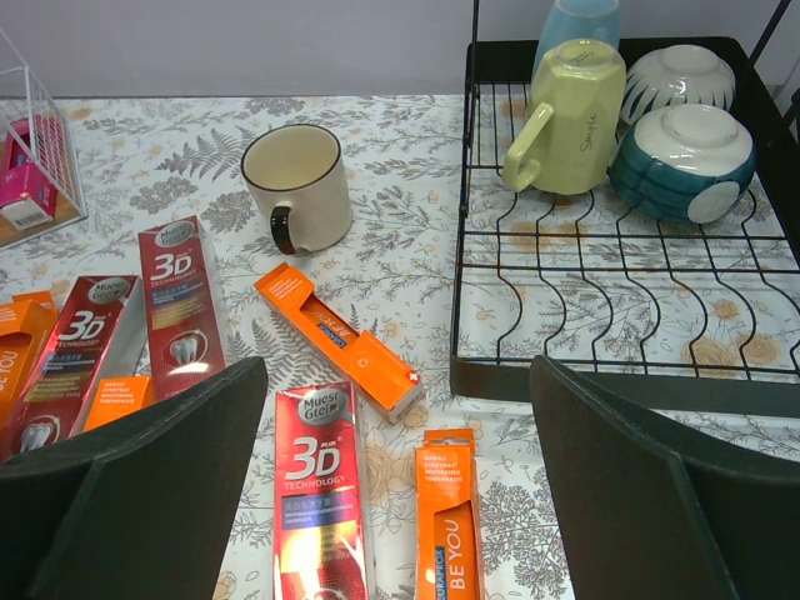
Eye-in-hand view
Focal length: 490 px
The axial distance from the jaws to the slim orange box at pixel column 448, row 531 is 0.7 cm.
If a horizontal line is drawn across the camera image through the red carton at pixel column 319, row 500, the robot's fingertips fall above it.
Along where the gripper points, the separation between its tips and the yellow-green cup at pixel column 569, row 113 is 29.4 cm.
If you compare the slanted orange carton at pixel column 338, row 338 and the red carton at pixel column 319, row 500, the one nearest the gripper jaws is the red carton.
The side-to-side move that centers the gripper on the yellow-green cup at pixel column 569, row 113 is 13.7 cm right.
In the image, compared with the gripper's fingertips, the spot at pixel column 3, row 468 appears lower.
